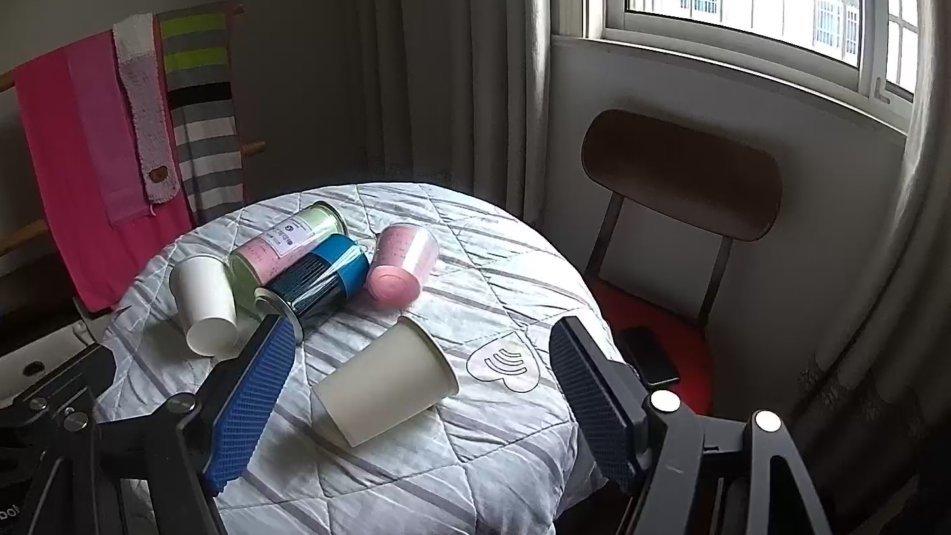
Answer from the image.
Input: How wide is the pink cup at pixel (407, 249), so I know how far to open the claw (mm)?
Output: Approx. 57 mm
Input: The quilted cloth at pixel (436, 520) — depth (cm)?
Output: Approx. 21.0 cm
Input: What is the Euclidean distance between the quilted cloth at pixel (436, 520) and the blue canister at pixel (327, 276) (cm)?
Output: Approx. 24.0 cm
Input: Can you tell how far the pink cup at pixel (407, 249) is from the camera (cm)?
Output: Approx. 40.5 cm
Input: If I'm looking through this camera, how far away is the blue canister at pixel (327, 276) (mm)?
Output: Approx. 375 mm
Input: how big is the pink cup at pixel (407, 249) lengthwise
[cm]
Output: Approx. 9.0 cm
